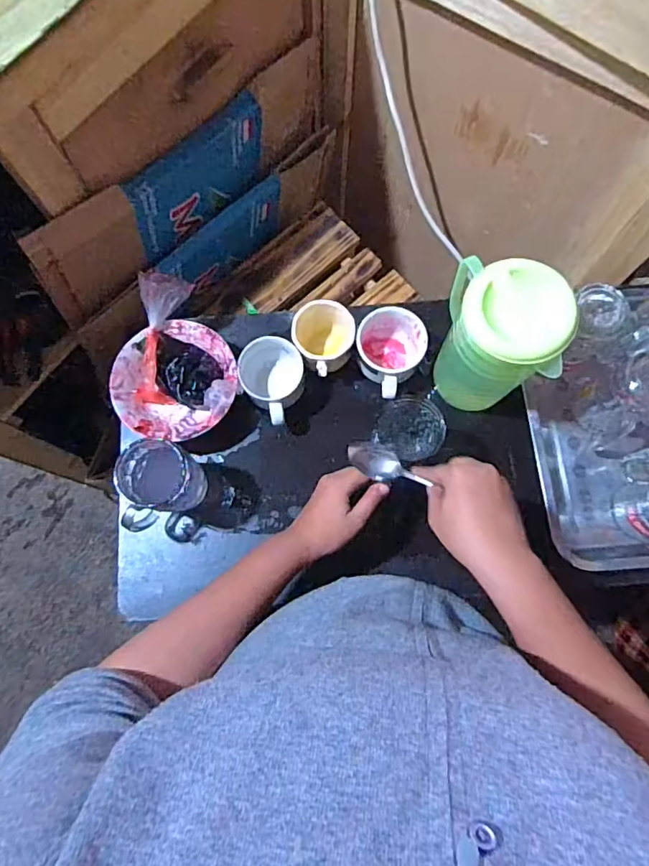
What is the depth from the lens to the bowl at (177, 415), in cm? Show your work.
Opposite edges: (108, 382), (238, 382)
Real size across the view ≈ 16.9 cm
Size in the image = 238 − 108 = 130 px
Focal length ≈ 520 px
Distance from the camera = focal length × real size ÷ size in the image = 520 × 16.9 ÷ 130 = 67.6 cm
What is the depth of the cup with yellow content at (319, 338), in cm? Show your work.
Opposite edges: (323, 299), (323, 377)
Real size across the view ≈ 10.1 cm
Size in the image = 377 − 299 = 78 px
Distance from the camera = focal length × real size ÷ size in the image = 520 × 10.1 ÷ 78 = 67.3 cm
